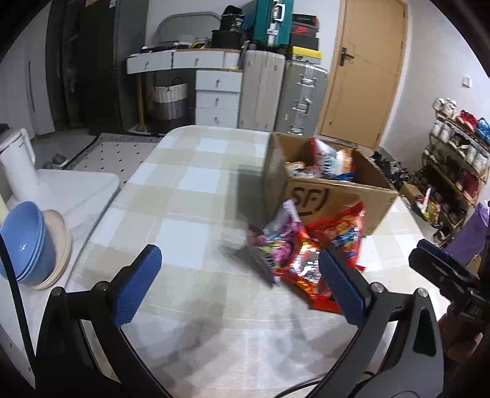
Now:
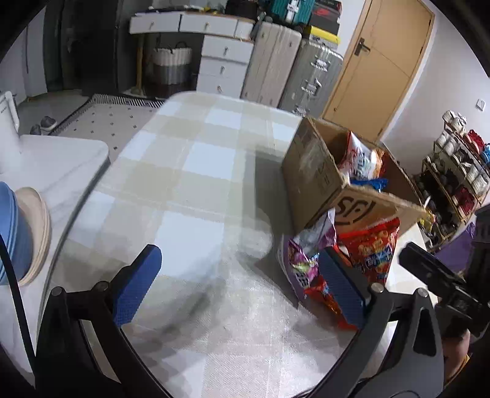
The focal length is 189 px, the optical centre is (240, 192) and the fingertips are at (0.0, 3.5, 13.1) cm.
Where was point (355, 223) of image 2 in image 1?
[318, 212]
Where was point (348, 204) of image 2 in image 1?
[301, 194]
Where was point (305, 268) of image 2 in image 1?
[268, 249]
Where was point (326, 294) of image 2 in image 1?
[294, 273]
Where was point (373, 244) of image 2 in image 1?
[337, 227]
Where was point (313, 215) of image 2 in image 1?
[275, 209]
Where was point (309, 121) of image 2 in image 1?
[273, 135]
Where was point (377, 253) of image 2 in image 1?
[342, 235]
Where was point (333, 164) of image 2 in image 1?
[283, 163]
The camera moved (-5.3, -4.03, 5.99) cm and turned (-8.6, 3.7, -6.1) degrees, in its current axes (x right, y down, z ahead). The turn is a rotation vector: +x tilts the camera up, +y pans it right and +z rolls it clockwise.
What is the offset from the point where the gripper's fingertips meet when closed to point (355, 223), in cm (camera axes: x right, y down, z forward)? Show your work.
Same point in image 1: (318, 212)
Lens distortion: too large to triangulate
Estimated depth: about 20.8 cm
Right of the camera: about 14.7 cm
Down from the camera: about 3.9 cm
Offset = (right, down, depth) - fingertips = (14.7, 3.9, 20.8) - (0.0, 3.5, 13.1) = (14.7, 0.4, 7.7) cm
Would closing now pinch that exact spot? no
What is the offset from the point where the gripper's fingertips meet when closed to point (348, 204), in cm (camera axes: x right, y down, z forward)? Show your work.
Same point in image 1: (301, 194)
Lens distortion: too large to triangulate
Estimated depth: about 18.3 cm
Right of the camera: about 11.8 cm
Down from the camera: about 1.3 cm
Offset = (right, down, depth) - fingertips = (11.8, 1.3, 18.3) - (0.0, 3.5, 13.1) = (11.8, -2.2, 5.2) cm
Would closing now pinch that exact spot? no
